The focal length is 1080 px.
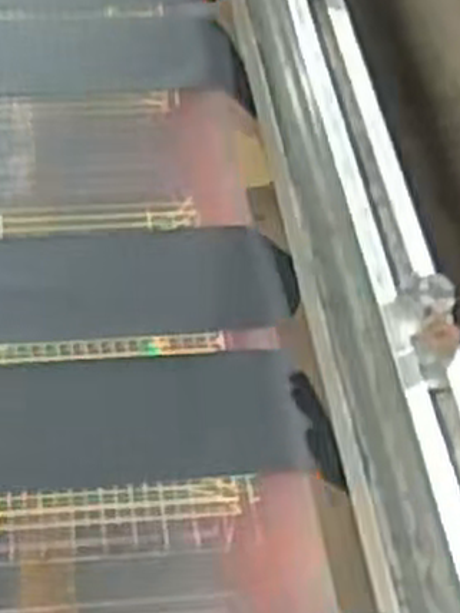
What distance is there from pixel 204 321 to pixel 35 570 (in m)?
0.237

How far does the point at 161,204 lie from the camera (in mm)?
869

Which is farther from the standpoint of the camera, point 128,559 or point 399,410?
point 399,410

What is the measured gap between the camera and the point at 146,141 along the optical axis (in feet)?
2.971

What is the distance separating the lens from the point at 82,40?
1032 mm

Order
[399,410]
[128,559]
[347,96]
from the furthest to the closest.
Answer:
[347,96] > [399,410] > [128,559]

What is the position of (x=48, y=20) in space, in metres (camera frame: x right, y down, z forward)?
(-0.170, -0.265, 1.019)

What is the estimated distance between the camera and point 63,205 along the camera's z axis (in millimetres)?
857

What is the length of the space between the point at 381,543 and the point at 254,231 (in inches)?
10.99

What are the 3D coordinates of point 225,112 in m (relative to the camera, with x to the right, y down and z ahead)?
(-0.005, -0.166, 0.948)

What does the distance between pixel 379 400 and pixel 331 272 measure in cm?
12.7

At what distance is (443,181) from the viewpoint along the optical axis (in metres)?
1.984

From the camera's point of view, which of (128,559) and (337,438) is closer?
(128,559)

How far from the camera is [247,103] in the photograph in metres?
0.962

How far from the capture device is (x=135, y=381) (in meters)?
0.768

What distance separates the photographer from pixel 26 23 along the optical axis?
1.018 meters

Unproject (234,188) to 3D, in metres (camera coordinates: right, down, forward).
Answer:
(0.002, -0.094, 0.885)

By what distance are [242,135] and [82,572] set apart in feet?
1.393

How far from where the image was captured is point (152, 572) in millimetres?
665

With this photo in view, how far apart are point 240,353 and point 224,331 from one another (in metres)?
0.023

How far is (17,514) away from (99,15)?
537 millimetres

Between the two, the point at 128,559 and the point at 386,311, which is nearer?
the point at 128,559

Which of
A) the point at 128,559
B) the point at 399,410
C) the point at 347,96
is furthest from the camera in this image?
the point at 347,96
